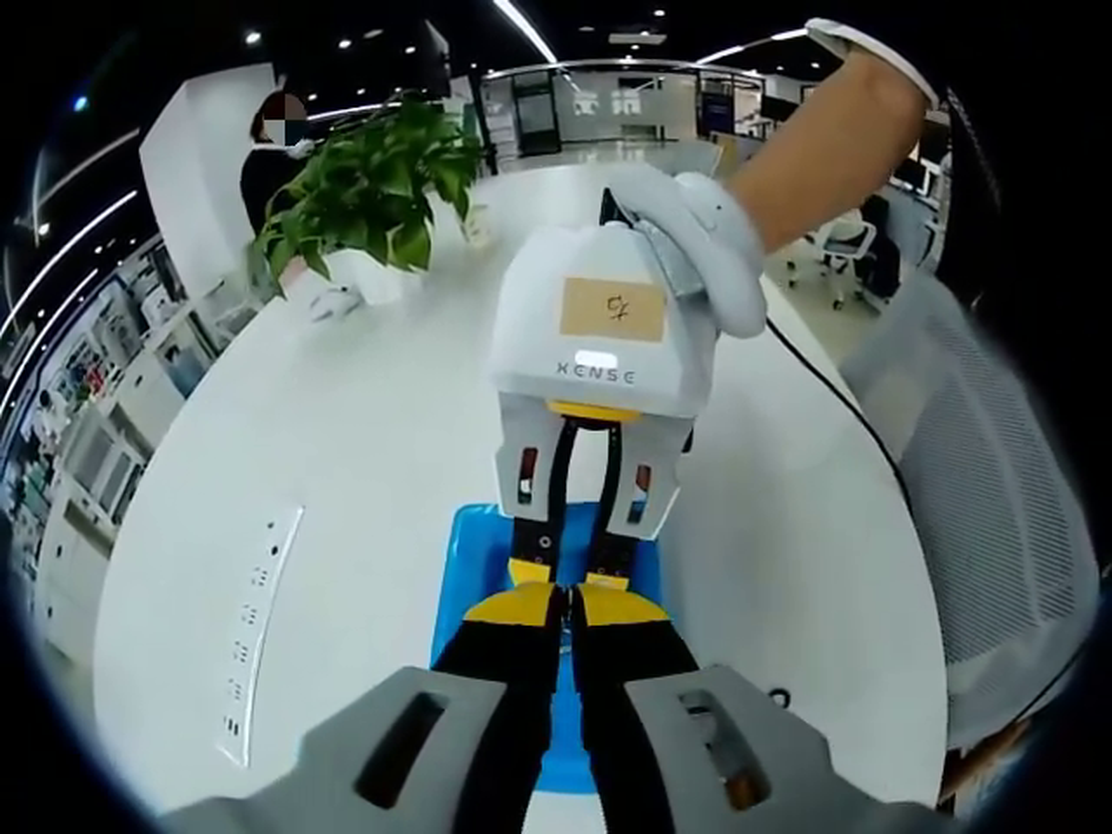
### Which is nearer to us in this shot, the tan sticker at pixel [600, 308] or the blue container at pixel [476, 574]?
Going with the tan sticker.

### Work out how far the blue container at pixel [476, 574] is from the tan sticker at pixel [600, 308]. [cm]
approx 19.9 cm

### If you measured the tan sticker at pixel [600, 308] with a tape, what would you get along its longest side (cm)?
2.5 cm end to end.

